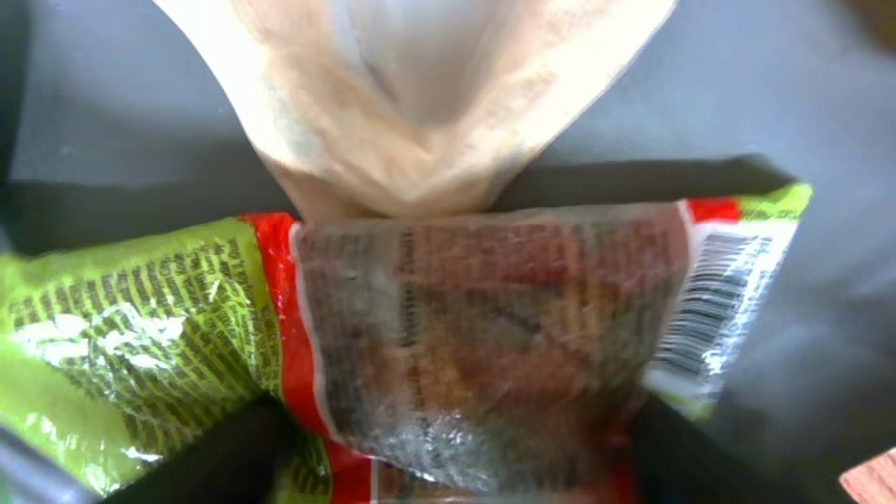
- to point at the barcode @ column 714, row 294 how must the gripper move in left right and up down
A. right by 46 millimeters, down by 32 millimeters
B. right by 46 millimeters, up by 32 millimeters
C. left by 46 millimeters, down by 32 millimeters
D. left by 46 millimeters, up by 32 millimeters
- B. right by 46 millimeters, up by 32 millimeters
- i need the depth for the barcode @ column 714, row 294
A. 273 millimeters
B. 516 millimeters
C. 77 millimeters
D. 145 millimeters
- C. 77 millimeters
